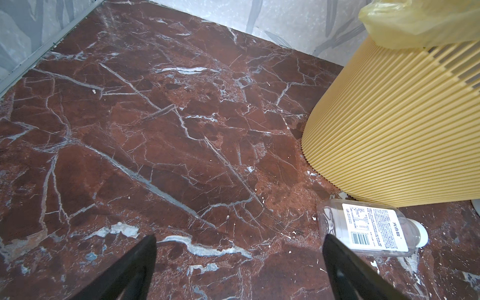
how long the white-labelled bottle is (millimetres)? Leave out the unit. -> 159
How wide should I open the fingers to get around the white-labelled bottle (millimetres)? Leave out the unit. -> 72
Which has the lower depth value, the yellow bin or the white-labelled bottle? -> yellow bin
